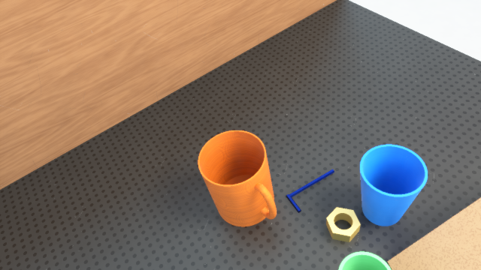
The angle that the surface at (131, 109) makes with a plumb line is 1 deg.
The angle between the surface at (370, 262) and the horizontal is 87 deg.
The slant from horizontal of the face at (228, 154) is 90 deg.
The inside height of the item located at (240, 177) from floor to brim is 109 mm.
